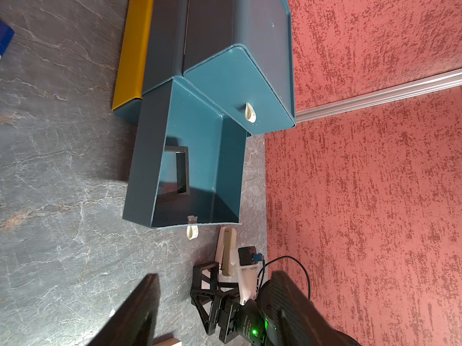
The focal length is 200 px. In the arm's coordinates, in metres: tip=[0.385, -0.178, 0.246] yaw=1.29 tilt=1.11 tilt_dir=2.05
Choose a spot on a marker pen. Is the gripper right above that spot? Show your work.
Marker pen: pixel (0, 29)
Going straight down, the gripper lands at: (49, 241)
Offset right in the picture ≈ -0.072 m
Offset up in the picture ≈ 0.202 m
Picture right, in the arm's axes = (cos(yaw), sin(yaw)) = (cos(1.29), sin(1.29)) = (0.277, 0.961)
Picture up, in the arm's axes = (-sin(yaw), cos(yaw)) = (-0.961, 0.277)
Move = offset right · picture right + offset up · picture up = -0.072 · (0.277, 0.961) + 0.202 · (-0.961, 0.277) = (-0.214, -0.013) m
New position = tip + move = (0.385, -0.178) + (-0.214, -0.013) = (0.171, -0.191) m
Distance to move = √((-0.214)² + (-0.013)²) = 0.214 m
Lined up (within 0.02 m)? 0.214 ≥ 0.02, so no
